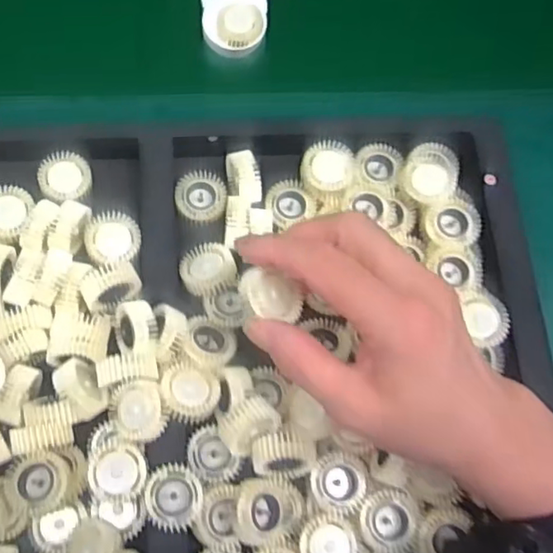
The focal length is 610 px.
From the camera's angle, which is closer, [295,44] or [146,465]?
[146,465]

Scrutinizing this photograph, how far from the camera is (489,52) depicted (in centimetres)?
66.7

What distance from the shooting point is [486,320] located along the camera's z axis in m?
0.37

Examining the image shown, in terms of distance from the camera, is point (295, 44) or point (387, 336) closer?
point (387, 336)

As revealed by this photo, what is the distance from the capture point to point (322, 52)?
0.73 m

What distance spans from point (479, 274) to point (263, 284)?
15.0cm

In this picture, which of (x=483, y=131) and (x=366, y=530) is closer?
(x=366, y=530)

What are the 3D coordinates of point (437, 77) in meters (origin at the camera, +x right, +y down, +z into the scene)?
(0.172, -0.217, 0.700)

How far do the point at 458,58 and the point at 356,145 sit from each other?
35.0cm

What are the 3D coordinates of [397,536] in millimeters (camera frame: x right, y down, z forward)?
(61, 134, 319)

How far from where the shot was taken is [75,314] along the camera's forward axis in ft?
1.08

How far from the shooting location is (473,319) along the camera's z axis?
1.198 ft

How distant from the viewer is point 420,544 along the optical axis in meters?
0.32

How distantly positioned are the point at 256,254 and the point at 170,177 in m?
0.11

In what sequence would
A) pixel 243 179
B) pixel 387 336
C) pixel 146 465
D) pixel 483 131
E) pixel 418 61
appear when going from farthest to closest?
pixel 418 61, pixel 483 131, pixel 243 179, pixel 146 465, pixel 387 336

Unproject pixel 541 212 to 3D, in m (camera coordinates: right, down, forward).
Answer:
(0.179, -0.044, 0.447)

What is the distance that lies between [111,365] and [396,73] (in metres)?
0.54

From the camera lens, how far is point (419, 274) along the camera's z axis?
10.69 inches

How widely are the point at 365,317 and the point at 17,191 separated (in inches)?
8.38

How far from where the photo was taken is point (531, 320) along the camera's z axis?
369 millimetres

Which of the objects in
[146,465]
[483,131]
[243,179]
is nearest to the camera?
[146,465]

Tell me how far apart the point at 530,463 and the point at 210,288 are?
0.18 metres

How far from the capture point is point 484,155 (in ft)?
1.30
